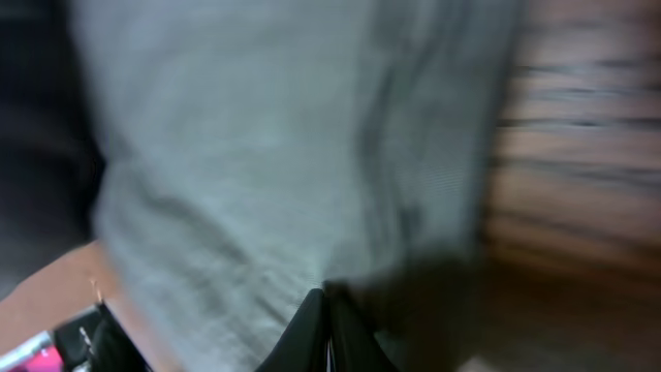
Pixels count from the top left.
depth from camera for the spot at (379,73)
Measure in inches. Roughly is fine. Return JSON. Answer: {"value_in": 3}
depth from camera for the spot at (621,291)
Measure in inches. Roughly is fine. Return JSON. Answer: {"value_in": 2}
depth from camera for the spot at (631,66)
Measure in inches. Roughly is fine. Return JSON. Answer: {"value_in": 2}
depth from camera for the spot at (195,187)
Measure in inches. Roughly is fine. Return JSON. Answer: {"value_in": 6}
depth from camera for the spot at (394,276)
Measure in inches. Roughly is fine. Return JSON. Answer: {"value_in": 3}
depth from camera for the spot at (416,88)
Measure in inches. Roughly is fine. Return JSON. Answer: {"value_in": 3}
